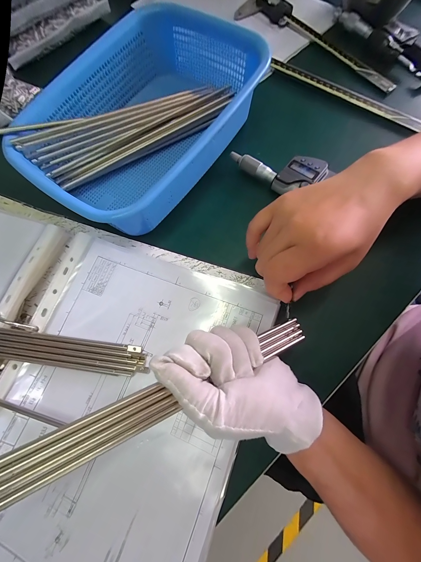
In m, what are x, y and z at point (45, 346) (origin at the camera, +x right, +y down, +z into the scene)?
(-0.166, 0.066, 0.225)

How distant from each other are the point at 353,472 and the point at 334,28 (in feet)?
1.843

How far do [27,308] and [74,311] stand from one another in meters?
0.080

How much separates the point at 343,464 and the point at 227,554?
905 mm

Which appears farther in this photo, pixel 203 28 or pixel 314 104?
pixel 314 104

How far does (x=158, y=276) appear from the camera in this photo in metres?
0.247

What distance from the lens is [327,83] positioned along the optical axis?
1.076 ft

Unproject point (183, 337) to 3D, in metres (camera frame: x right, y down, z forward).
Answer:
(-0.027, 0.058, 0.229)

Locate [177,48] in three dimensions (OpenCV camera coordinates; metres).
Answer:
(-0.046, -0.320, 0.328)

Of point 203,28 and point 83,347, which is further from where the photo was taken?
point 203,28

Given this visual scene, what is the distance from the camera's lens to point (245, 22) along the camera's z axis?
382 millimetres

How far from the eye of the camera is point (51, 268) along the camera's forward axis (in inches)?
11.11

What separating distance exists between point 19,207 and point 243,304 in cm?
31.9

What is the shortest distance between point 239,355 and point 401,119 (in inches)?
14.47

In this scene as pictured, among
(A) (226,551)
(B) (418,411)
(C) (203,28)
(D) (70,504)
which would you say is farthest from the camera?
(A) (226,551)

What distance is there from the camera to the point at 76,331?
0.230m

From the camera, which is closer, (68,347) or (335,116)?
(68,347)

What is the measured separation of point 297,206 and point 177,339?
6.32 inches

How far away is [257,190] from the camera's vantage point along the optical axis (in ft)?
0.991

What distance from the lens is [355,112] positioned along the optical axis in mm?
318

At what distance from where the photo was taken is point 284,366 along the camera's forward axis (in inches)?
7.53

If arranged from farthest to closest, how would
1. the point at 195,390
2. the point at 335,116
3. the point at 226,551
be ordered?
1. the point at 226,551
2. the point at 335,116
3. the point at 195,390

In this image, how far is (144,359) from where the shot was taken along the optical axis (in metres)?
0.222
